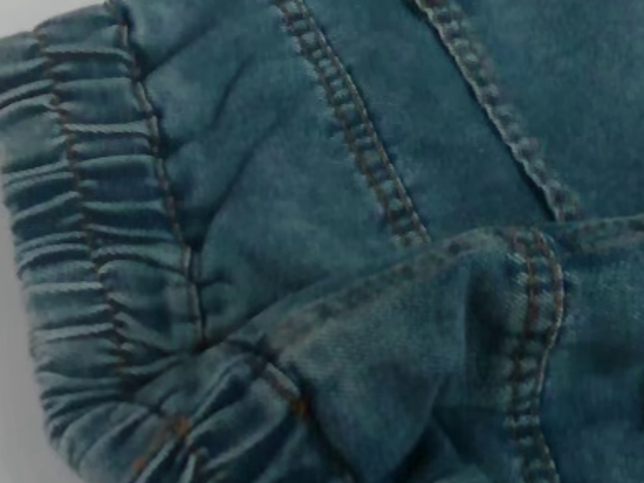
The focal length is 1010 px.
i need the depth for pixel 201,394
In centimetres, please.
Measured from the camera, pixel 201,394 is 26.5 centimetres away.
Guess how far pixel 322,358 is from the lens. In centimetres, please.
Relative to the camera, pixel 322,358 sits at a depth of 26.8 centimetres.
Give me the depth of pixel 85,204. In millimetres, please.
The z-distance from the camera to pixel 85,204 is 291 millimetres.
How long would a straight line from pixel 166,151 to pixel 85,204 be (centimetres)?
The distance of pixel 166,151 from pixel 85,204 is about 2.9 centimetres.
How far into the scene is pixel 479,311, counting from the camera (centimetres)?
From the viewpoint of this photo, pixel 479,311 is 28.3 centimetres away.
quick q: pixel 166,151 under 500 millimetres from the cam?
yes
